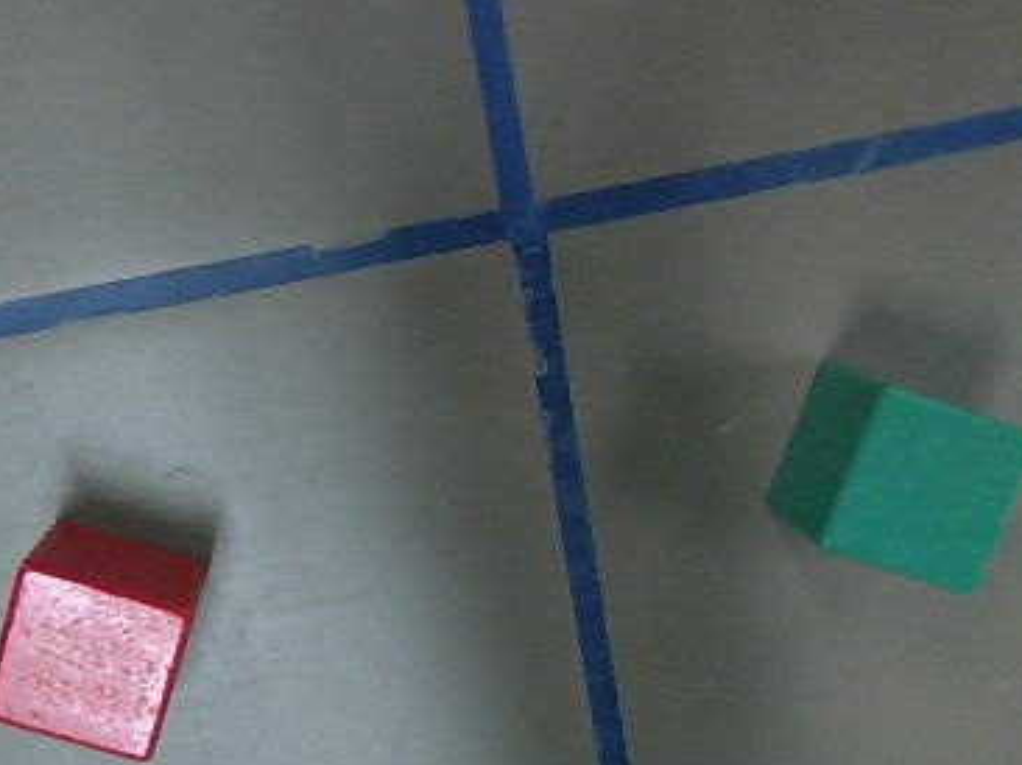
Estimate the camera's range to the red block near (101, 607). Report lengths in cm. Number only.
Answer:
35.6
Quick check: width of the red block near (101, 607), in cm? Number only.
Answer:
4.9
